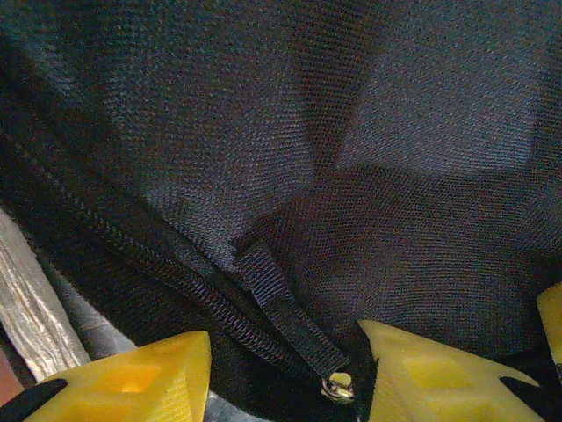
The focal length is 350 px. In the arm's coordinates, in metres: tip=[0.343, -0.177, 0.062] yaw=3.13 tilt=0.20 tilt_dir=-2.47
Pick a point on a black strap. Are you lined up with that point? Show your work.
Black strap: pixel (262, 277)
Spot straight below the gripper: (274, 308)
Gap right in the picture ≈ -0.003 m
Gap up in the picture ≈ 0.011 m
Picture right, in the arm's axes = (cos(yaw), sin(yaw)) = (cos(3.13), sin(3.13)) = (-1.000, 0.012)
Picture up, in the arm's axes = (-sin(yaw), cos(yaw)) = (-0.012, -1.000)
Move = gap right × picture right + gap up × picture up = -0.003 × (-1.000, 0.012) + 0.011 × (-0.012, -1.000) = (0.003, -0.011) m
Target = tip + move = (0.343, -0.177) + (0.003, -0.011) = (0.346, -0.188) m
Distance to move = √(0.003² + (-0.011)²) = 0.011 m
Lined up (within 0.02 m)? 0.011 < 0.02, so yes
